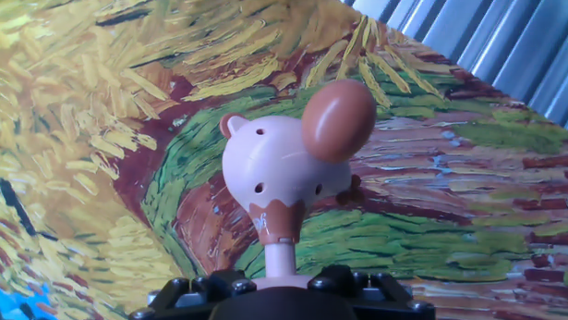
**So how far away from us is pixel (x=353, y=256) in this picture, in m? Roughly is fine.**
0.41

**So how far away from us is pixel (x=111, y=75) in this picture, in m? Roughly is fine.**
0.45

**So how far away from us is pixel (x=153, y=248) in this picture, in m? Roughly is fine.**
0.43

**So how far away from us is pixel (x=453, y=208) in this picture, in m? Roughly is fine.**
0.40

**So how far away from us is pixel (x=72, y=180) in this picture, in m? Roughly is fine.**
0.45

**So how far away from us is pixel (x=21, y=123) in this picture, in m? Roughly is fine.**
0.46

